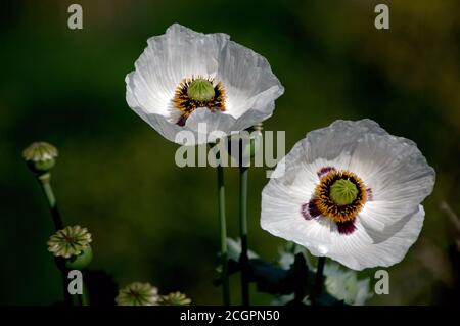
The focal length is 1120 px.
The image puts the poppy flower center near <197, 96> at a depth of 652 millimetres.
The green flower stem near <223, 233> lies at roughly 611 millimetres from the camera.
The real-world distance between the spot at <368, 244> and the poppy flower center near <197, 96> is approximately 131 millimetres.
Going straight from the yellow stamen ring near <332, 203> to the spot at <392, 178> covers 37 millimetres.
